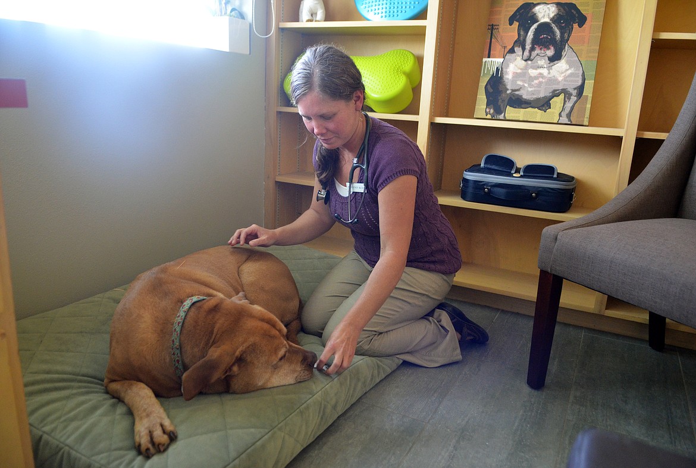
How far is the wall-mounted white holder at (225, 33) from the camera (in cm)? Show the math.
Edge pixels: (205, 35), (250, 35)
Real size ~ 22.6 cm
Size in the image = 250 - 205 = 45 px
Focal length ~ 500 px
Depth = focal length * real size / size in the image = 500 * 22.6 / 45 = 251.1 cm
